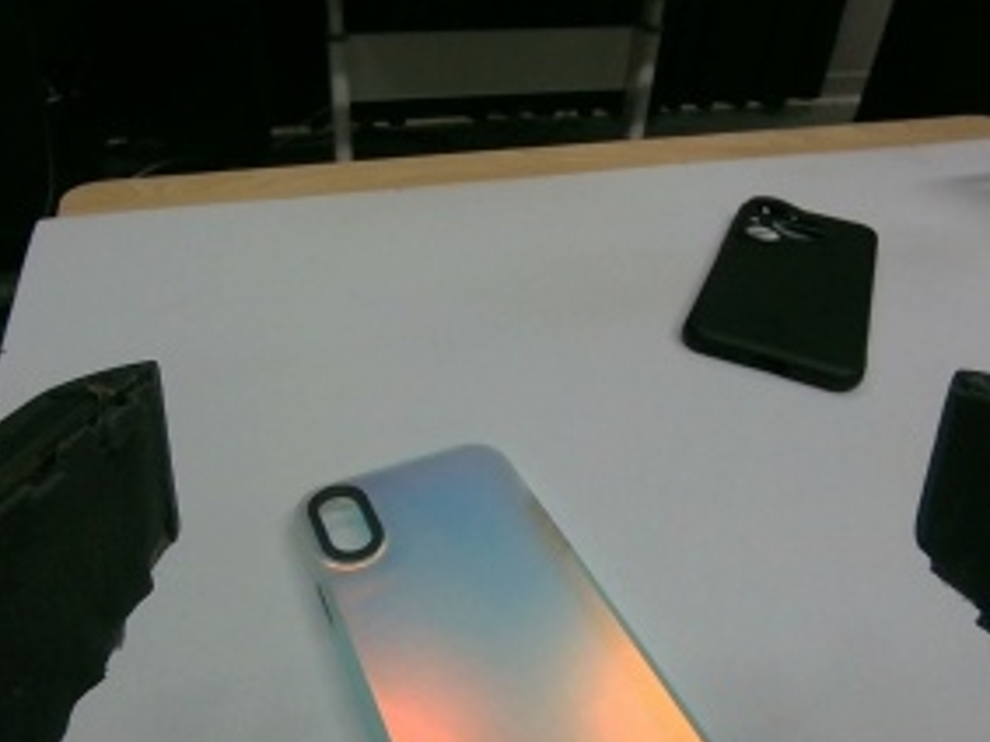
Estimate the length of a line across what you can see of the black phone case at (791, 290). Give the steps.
Physical span ≈ 7.3 cm
Edge pixels: (714, 269), (869, 313)
Span in pixels = √((869 − 714)² + (313 − 269)²) = 161 px
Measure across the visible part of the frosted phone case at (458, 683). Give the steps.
Physical span ≈ 7.5 cm
Edge pixels: (382, 737), (594, 589)
Span in pixels = √((594 − 382)² + (737 − 589)²) = 259 px
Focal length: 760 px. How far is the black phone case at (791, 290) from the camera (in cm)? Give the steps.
Depth = focal length × physical span / span in pixels = 760 × 7.3 / 161 = 34.5 cm
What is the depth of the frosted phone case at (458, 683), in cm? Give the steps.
Depth = focal length × physical span / span in pixels = 760 × 7.5 / 259 = 22.0 cm
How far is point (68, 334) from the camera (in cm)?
32.4
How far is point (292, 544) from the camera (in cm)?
24.0
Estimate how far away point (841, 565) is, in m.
0.245
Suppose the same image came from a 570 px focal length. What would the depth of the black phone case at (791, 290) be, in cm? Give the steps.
Depth = focal length × physical span / span in pixels = 570 × 7.3 / 161 = 25.8 cm
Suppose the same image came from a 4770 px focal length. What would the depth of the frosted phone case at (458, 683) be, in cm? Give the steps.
Depth = focal length × physical span / span in pixels = 4770 × 7.5 / 259 = 138.1 cm
